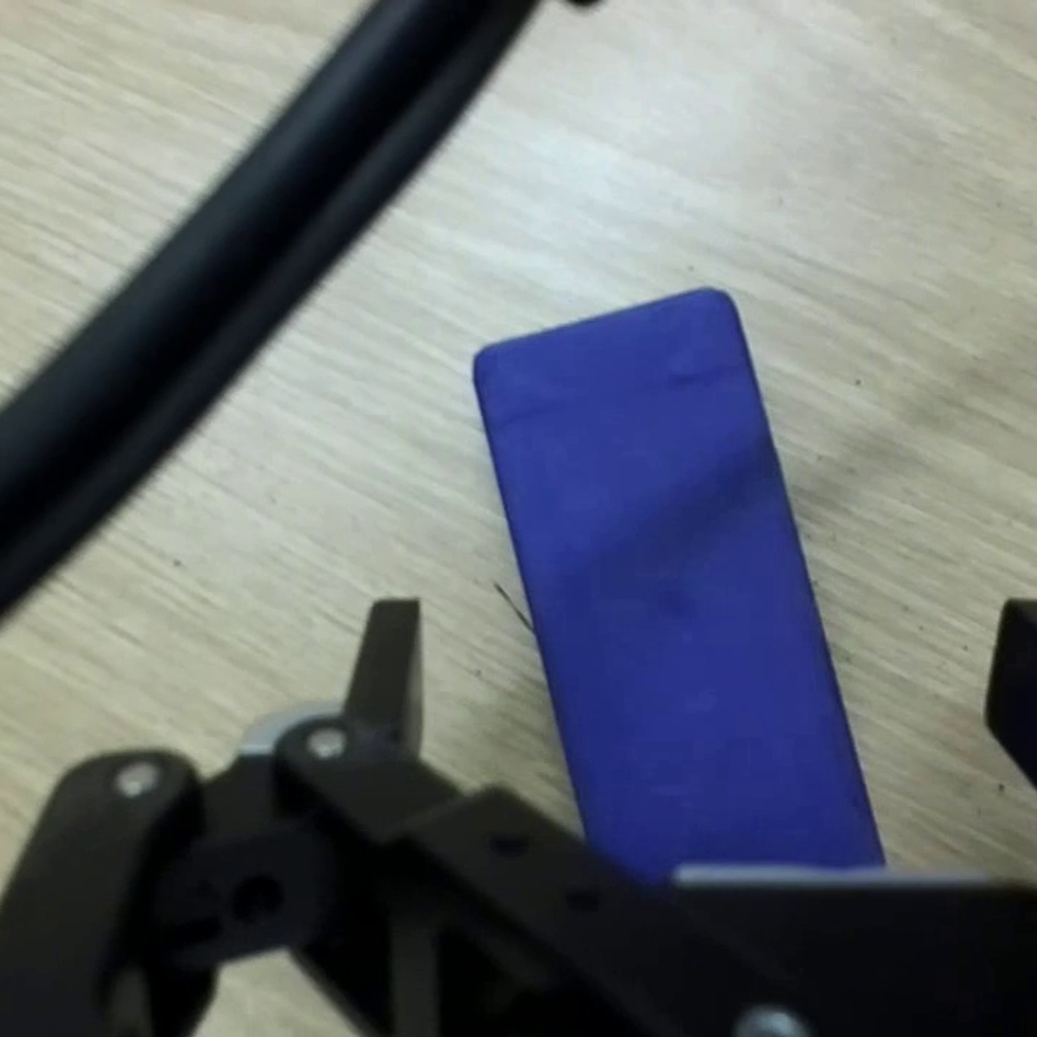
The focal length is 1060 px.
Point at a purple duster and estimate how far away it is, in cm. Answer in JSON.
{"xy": [669, 578], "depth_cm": 18.5}
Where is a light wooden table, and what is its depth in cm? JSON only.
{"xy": [1017, 288], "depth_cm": 20.7}
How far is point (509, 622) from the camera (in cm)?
21.4
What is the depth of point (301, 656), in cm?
21.8
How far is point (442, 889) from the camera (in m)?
0.09
